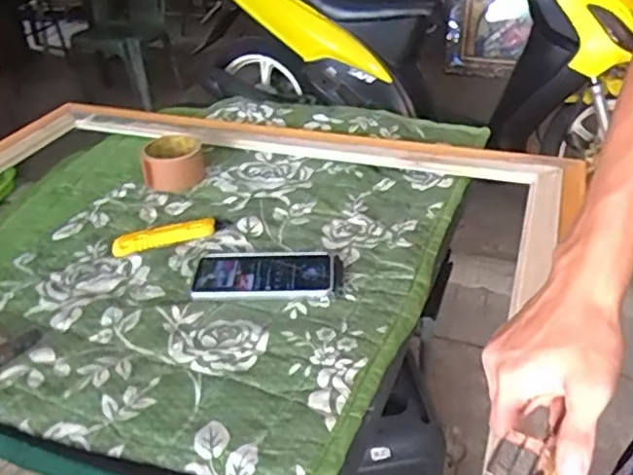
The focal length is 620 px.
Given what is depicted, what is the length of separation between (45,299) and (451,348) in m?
1.24

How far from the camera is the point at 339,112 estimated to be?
3.588 feet

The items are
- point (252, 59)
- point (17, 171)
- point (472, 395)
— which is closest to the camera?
point (17, 171)

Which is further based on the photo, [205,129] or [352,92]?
[352,92]

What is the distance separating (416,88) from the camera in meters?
2.18

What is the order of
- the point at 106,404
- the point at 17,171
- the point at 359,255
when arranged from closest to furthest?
the point at 106,404 < the point at 359,255 < the point at 17,171

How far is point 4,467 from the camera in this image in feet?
1.67

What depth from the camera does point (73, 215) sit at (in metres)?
0.86

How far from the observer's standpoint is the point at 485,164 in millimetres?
885

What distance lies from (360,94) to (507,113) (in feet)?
1.64

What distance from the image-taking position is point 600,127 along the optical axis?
2038mm

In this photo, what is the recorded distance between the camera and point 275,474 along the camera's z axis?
49.3 centimetres

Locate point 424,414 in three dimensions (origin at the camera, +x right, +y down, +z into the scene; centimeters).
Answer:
(18.7, 30.5, 106.8)

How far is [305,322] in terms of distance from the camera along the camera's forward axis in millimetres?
645

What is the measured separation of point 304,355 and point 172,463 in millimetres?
158

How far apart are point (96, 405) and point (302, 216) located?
14.36 inches

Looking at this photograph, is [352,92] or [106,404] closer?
[106,404]

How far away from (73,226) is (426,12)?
5.044 ft

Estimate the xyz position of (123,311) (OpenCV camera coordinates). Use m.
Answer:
(-0.210, 0.081, 0.671)

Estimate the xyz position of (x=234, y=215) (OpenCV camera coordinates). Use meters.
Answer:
(-0.110, -0.030, 0.833)

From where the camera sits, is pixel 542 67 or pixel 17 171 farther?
pixel 542 67

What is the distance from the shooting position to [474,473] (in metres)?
1.37

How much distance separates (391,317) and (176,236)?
0.31 m
